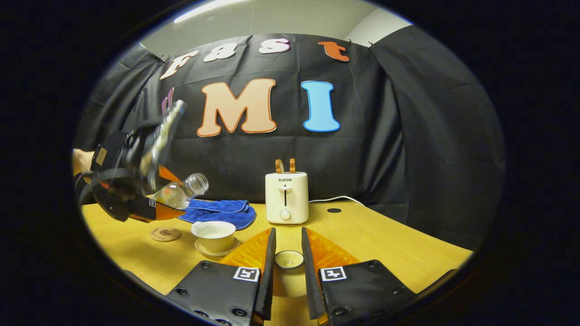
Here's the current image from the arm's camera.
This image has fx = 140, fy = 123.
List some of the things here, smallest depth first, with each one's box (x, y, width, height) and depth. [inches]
white bowl: [191, 221, 45, 31]; 9.0 in
cream toaster: [265, 158, 44, 66]; 15.9 in
blue towel: [178, 199, 78, 31]; 18.4 in
orange letter: [197, 78, 79, 59]; 23.7 in
blue letter: [301, 81, 39, 51]; 24.5 in

